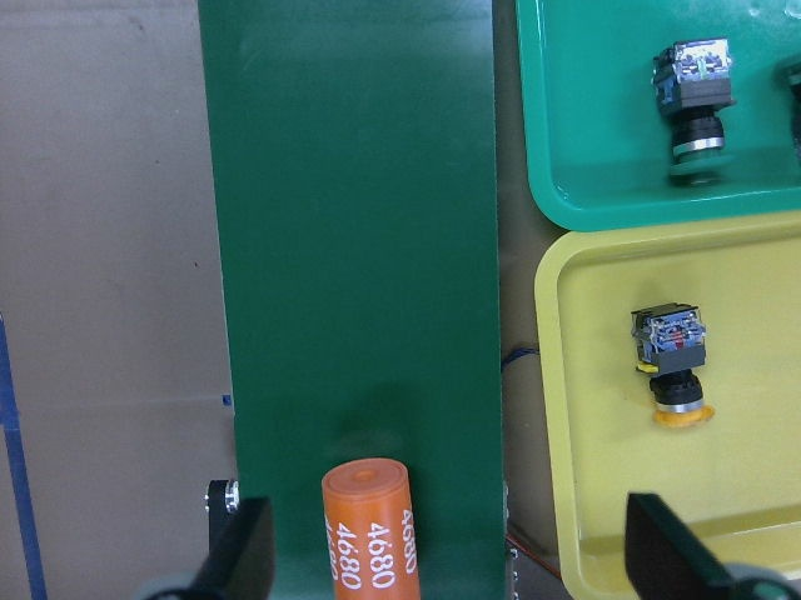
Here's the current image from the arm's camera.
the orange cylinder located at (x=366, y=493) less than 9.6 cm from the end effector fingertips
no

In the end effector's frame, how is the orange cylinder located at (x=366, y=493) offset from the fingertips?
3.0 cm to the left / 4.5 cm down / 11.4 cm forward

